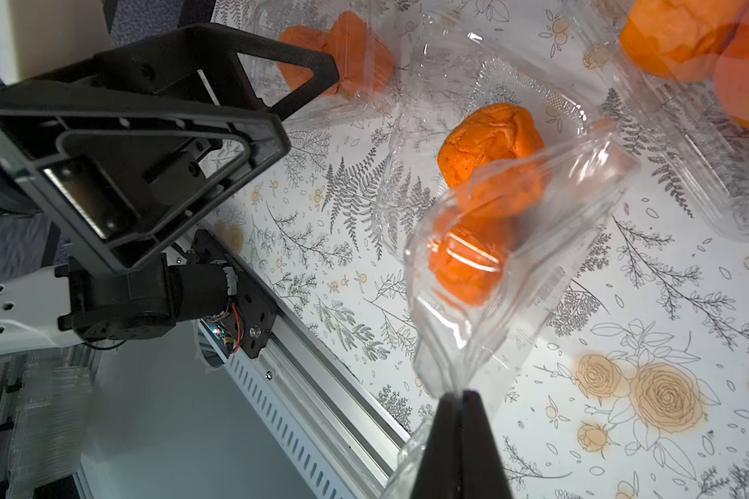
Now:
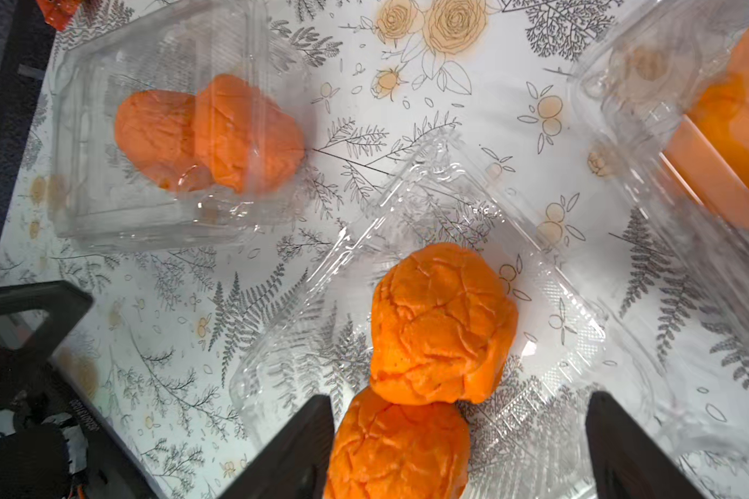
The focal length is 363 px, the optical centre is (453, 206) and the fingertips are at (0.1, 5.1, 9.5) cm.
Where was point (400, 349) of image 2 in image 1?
[464, 168]
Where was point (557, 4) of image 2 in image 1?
out of view
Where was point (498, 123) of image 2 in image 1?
[525, 39]
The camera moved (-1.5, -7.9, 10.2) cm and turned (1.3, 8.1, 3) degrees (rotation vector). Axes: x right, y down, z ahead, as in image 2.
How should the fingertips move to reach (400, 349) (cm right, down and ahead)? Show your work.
Same point in image 1: (464, 168)
Lens distortion: small, but non-square pixels can throw off triangulation
Depth ~ 14.2 cm
Right of the camera ~ -2.1 cm
Down from the camera ~ 5.2 cm
Offset = (right, down, depth) - fingertips = (-2.1, 5.2, 14.2) - (0.1, 5.1, 9.5) = (-2.2, 0.1, 4.7) cm
Between the fingers? no
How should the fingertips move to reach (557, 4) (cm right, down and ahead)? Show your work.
Same point in image 1: out of view, so can't triangulate
Depth ~ 19.2 cm
Right of the camera ~ 5.5 cm
Down from the camera ~ -10.0 cm
Offset = (right, down, depth) - fingertips = (5.5, -10.0, 19.2) - (0.1, 5.1, 9.5) = (5.4, -15.1, 9.7) cm
Between the fingers? no
